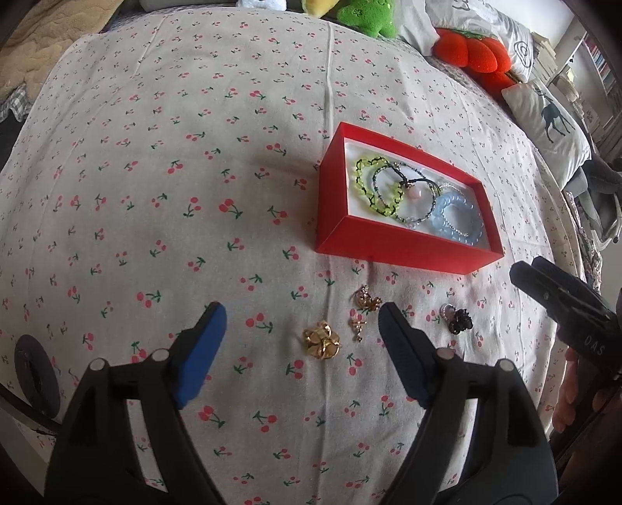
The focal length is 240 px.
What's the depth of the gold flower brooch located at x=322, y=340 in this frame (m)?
0.156
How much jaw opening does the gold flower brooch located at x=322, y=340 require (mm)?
24
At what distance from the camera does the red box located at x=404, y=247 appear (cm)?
16.4
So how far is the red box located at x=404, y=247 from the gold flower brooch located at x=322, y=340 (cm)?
9.0
